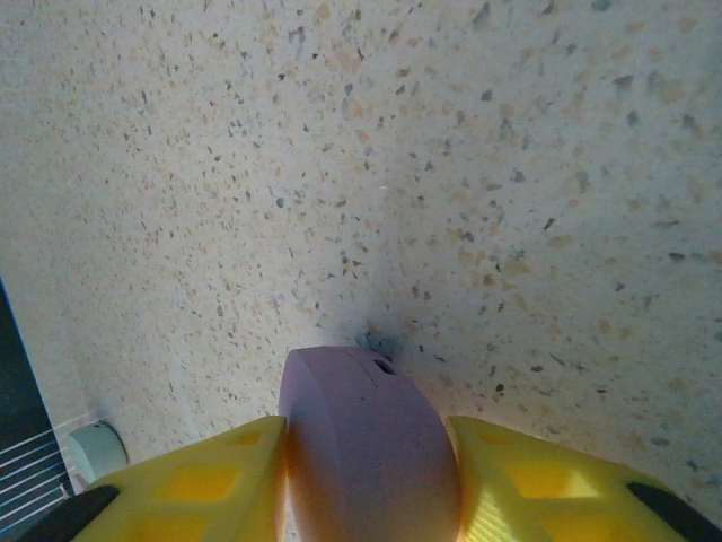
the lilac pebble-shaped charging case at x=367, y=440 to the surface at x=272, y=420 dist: 0.8 in
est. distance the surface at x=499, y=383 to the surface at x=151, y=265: 6.6 in
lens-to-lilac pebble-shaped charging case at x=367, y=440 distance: 3.0 in
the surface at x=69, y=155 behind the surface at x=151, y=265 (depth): 1.2 in
